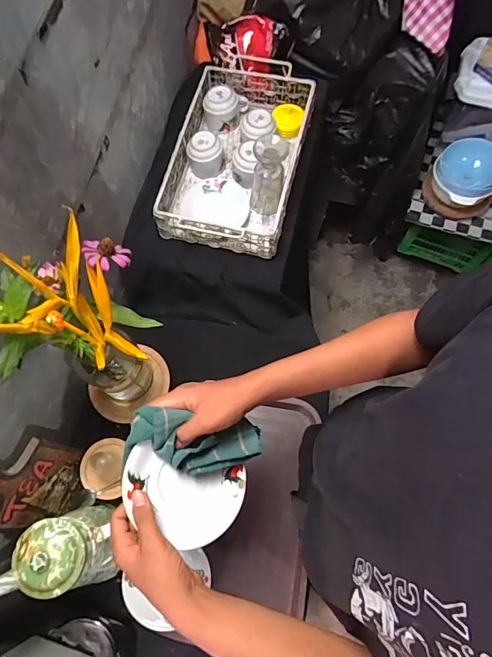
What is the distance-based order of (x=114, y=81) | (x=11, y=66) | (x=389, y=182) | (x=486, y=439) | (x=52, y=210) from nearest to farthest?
1. (x=486, y=439)
2. (x=11, y=66)
3. (x=52, y=210)
4. (x=114, y=81)
5. (x=389, y=182)

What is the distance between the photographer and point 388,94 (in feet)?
3.132

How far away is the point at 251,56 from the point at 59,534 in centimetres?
96.8

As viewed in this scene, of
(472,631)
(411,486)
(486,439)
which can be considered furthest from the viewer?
(411,486)

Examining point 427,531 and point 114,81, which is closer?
point 427,531

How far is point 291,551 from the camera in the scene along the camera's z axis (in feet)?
2.129

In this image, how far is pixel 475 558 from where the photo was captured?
20.9cm

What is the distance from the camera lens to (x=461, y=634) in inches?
7.90

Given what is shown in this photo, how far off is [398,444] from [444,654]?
13.6 centimetres

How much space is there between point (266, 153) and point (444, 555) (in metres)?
0.693

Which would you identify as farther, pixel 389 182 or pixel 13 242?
pixel 389 182

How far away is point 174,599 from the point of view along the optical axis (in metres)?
0.353

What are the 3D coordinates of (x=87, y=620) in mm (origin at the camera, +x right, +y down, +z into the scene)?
(-252, 463, 564)

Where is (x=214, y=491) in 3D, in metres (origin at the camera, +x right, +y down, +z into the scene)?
(-0.040, 0.202, 0.458)

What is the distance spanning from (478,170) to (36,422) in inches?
49.20

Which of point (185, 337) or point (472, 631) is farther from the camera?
point (185, 337)

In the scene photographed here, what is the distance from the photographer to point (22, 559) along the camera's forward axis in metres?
0.470

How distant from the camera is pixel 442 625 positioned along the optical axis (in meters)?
0.211

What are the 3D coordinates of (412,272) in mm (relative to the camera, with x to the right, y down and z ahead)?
(613, -197, 1506)

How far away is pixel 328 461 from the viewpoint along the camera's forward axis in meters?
0.430

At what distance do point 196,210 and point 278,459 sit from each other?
0.557 m

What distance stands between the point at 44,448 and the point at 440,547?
53.0 cm

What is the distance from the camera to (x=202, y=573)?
62.0 centimetres
